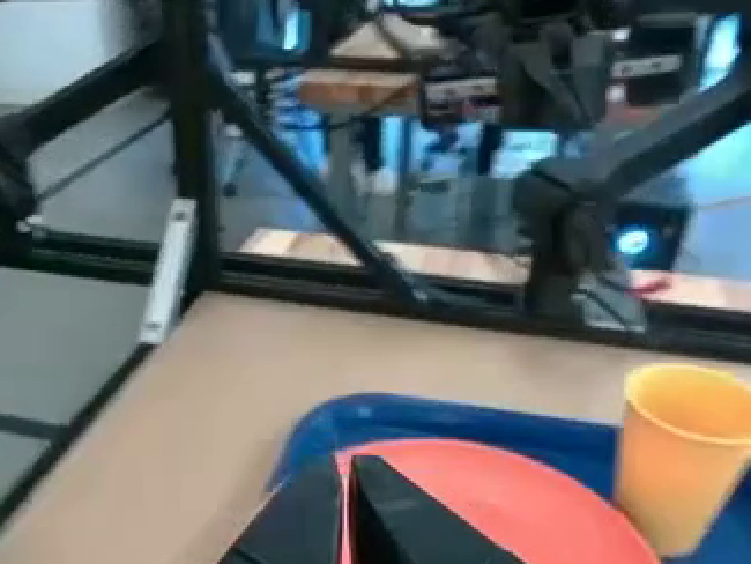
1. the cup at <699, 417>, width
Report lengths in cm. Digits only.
7.8
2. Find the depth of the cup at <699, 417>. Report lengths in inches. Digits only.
19.2
